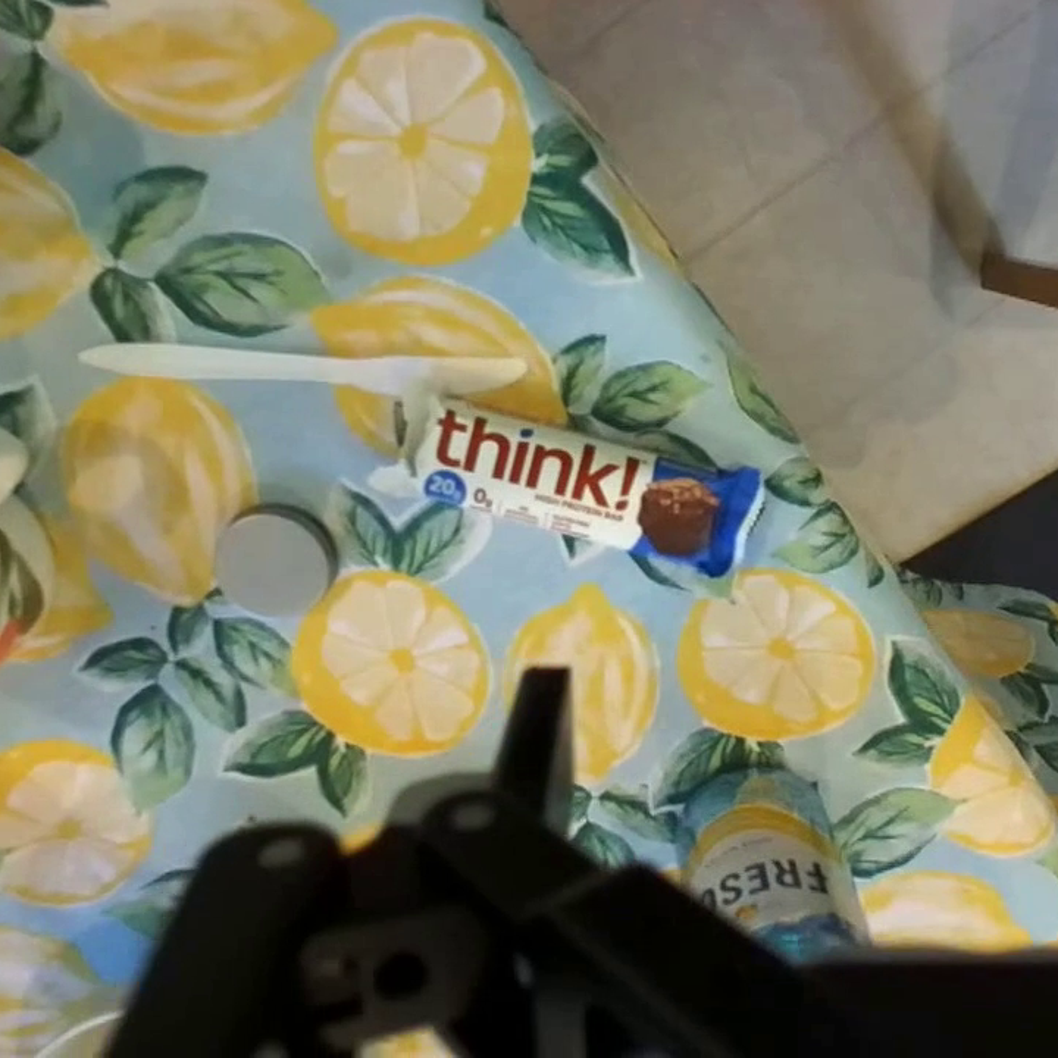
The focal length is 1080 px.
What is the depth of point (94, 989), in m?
0.467
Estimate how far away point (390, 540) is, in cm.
40.6
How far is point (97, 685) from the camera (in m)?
0.419
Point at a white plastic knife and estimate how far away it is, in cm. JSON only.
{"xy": [306, 365], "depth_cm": 38.2}
